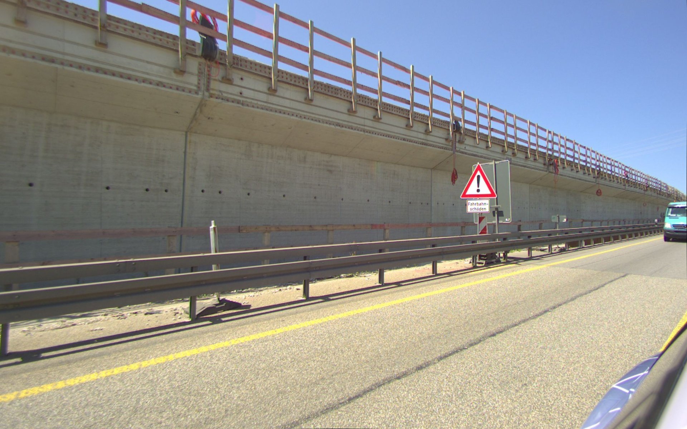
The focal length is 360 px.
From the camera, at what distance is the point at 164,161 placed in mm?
8175

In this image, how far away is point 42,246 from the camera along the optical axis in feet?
22.2

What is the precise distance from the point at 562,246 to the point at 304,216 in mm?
13271

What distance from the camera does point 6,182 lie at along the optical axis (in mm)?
6453

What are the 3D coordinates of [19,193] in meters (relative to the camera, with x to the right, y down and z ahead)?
(-5.89, -0.30, 6.55)

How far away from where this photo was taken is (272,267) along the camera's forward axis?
26.6 feet

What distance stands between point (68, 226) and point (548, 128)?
2244 cm

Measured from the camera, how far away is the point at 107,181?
24.4ft

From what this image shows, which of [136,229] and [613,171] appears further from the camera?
[613,171]

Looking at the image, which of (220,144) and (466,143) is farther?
(466,143)

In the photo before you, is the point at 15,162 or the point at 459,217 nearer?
the point at 15,162

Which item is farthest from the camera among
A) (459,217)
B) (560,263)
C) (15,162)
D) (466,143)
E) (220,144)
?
(459,217)

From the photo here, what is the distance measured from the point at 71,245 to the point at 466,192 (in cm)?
1029

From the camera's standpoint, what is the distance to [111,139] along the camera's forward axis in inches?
295

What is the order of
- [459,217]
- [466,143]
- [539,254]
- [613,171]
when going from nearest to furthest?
[539,254]
[466,143]
[459,217]
[613,171]

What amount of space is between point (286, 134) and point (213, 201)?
2.65 meters

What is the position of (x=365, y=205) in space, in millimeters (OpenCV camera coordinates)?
(923, -158, 12341)

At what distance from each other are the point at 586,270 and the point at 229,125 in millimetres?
9852

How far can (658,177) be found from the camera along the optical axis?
143ft

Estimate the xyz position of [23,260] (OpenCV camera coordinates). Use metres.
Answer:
(-5.83, 0.89, 6.57)

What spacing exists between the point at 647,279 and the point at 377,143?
25.3 feet

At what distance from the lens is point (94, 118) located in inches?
288

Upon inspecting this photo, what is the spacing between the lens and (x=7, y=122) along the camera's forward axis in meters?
6.46
